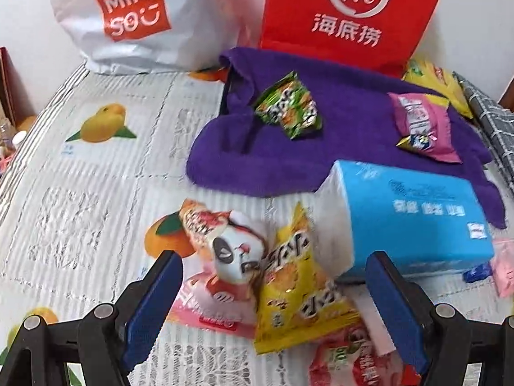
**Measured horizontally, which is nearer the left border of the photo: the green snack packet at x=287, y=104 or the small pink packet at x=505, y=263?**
the green snack packet

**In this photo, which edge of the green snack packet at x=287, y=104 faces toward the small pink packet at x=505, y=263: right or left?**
right

